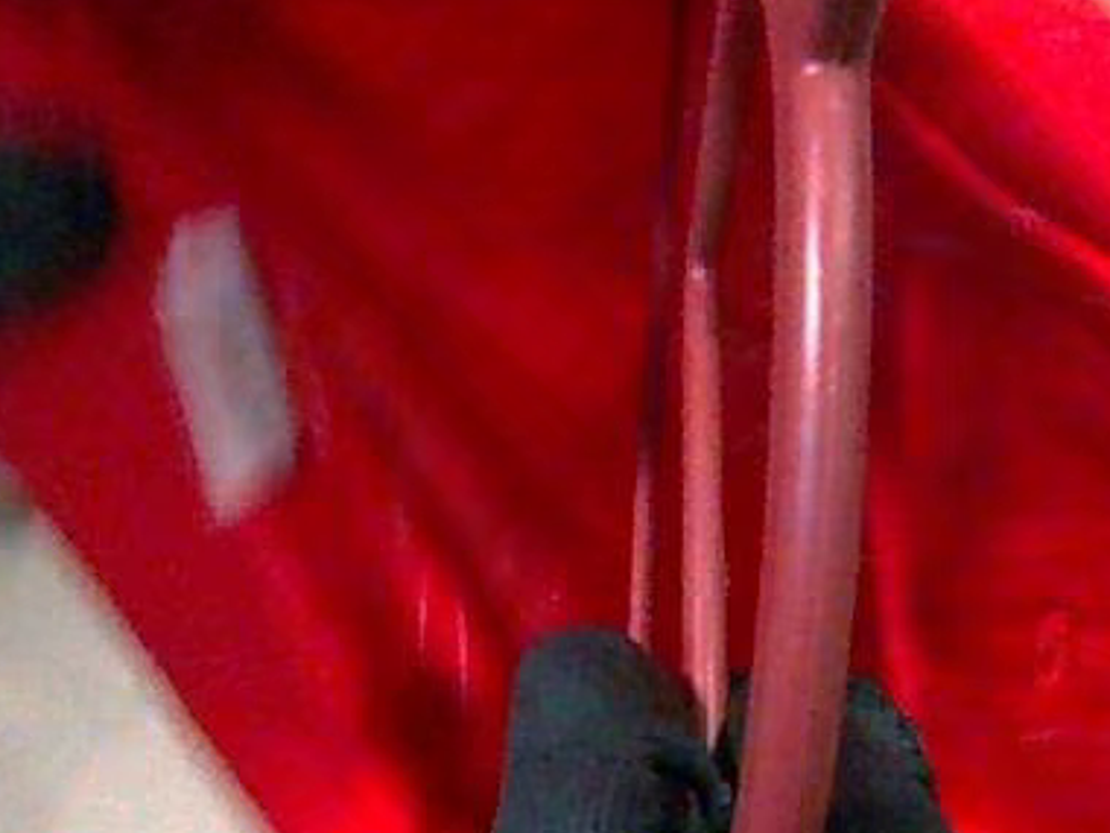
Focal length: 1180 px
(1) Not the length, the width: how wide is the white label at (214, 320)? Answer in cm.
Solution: I'd estimate 1.4 cm.
